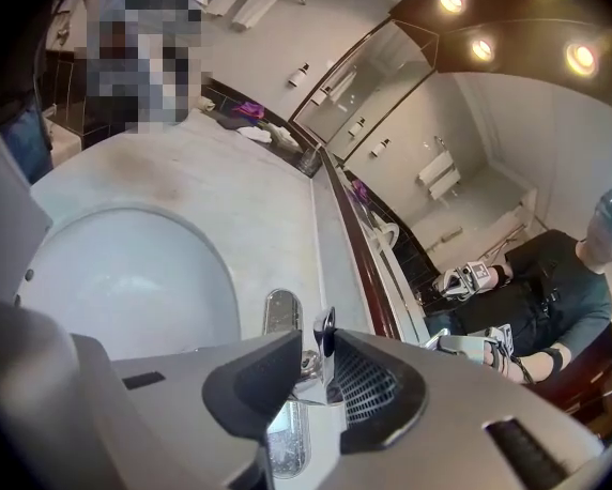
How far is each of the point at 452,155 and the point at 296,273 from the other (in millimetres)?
1718

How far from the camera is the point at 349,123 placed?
3.396ft

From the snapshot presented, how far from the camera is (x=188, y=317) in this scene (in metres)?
0.170

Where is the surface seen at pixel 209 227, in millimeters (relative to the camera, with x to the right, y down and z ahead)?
(-173, -32, 268)

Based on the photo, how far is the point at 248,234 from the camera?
31.5 cm

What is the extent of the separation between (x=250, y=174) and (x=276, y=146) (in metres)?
0.448

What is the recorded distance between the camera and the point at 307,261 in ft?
1.205

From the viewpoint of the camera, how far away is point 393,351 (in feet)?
0.210

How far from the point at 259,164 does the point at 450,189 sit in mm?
1777

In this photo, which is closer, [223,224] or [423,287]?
[223,224]

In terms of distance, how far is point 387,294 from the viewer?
8.68 inches

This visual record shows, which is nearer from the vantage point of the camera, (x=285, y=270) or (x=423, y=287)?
(x=285, y=270)

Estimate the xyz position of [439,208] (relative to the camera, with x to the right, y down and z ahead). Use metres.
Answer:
(1.376, -0.394, 1.351)

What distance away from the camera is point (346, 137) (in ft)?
3.639

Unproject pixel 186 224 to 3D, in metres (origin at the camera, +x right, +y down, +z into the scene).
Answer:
(-0.203, -0.036, 0.243)

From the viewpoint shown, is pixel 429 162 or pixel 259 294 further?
pixel 429 162

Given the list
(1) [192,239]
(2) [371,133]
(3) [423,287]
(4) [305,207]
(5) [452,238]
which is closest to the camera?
(1) [192,239]

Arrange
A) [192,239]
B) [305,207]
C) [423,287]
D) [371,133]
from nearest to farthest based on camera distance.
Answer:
[192,239] < [305,207] < [371,133] < [423,287]

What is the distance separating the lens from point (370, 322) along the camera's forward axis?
0.680ft

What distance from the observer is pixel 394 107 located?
88.3 centimetres

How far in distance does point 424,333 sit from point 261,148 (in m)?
1.039

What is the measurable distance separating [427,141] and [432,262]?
3.631 ft

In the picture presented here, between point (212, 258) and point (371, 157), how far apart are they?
1.364 m
